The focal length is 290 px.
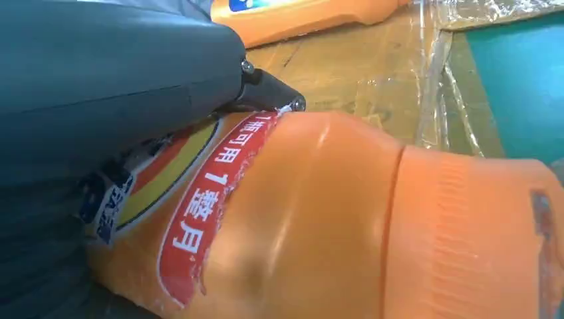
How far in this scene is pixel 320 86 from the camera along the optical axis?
245 millimetres

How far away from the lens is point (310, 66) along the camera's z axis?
282 mm

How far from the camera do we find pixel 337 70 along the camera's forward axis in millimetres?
257

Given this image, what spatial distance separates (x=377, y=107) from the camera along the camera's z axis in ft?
0.648

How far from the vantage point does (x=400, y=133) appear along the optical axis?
17.3 centimetres

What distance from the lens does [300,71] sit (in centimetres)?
28.1

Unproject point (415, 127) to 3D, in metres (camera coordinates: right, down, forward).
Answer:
(0.079, -0.021, 0.174)

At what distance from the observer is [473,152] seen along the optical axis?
0.150 meters

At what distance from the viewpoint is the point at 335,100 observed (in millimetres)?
222

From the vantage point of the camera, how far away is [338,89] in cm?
23.2
